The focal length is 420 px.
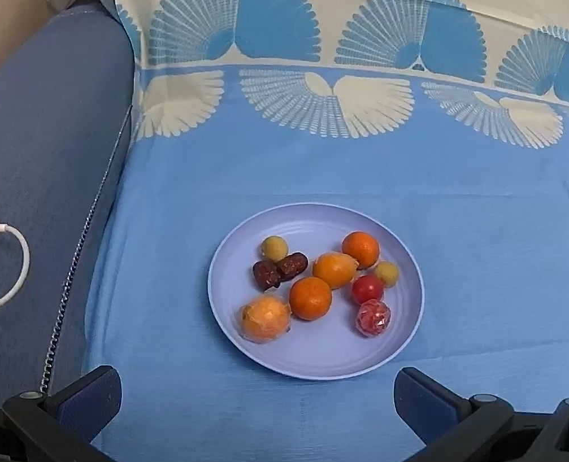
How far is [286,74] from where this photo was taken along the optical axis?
635 millimetres

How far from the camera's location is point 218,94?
621 millimetres

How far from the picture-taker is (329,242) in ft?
1.408

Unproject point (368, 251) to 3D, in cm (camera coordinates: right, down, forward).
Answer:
(8.0, 1.9, 39.8)

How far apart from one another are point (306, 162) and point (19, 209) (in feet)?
1.137

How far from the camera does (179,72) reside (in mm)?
604

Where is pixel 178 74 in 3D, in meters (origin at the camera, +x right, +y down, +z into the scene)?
(-0.161, -0.245, 0.605)

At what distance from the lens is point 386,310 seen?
0.355 metres

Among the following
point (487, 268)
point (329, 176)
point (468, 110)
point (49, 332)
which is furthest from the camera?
point (468, 110)

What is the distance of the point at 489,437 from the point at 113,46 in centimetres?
61.2

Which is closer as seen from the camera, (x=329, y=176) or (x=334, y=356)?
(x=334, y=356)

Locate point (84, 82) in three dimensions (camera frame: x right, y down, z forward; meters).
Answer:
(-0.235, -0.183, 0.440)

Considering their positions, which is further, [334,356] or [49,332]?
[334,356]

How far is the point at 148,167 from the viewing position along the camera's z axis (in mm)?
511

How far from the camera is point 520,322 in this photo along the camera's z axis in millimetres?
372

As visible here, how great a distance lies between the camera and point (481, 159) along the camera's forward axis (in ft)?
1.798

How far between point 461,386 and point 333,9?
1.814ft

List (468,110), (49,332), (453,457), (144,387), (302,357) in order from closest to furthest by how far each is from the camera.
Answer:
(453,457) < (49,332) < (144,387) < (302,357) < (468,110)

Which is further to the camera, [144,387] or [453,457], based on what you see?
[144,387]

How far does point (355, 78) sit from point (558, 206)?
36.8cm

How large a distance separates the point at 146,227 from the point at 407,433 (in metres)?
0.332

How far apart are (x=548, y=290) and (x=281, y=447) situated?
1.094 ft

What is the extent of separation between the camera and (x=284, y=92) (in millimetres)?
622
